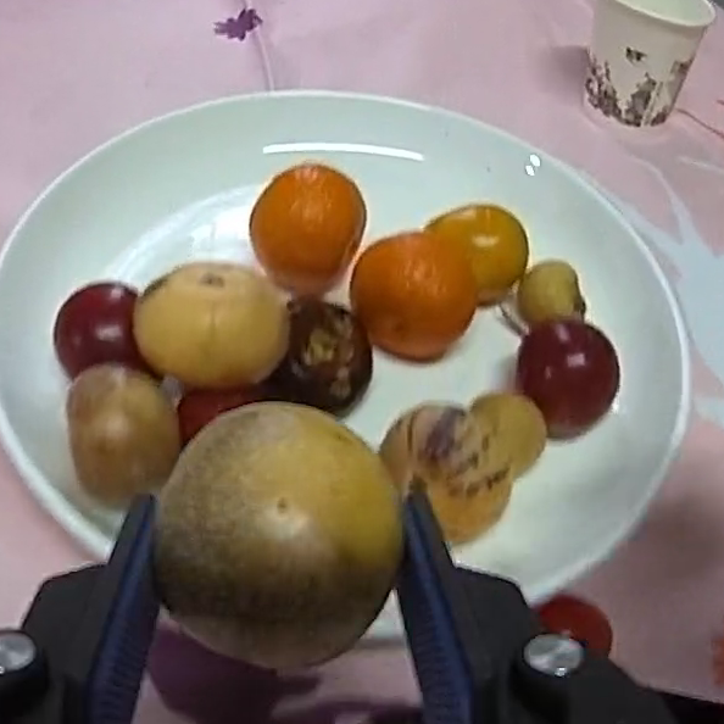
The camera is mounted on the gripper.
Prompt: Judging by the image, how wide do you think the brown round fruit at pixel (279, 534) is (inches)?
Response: About 1.4 in.

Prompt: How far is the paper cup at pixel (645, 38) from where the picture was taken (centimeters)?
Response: About 34.2 cm.

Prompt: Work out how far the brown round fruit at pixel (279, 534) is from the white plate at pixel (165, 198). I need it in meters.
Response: Roughly 0.241 m.

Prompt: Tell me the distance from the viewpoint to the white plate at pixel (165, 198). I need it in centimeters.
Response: The camera is 32.0 cm from the white plate at pixel (165, 198).

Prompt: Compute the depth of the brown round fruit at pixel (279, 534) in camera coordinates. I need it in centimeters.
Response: Approximately 9.9 cm.

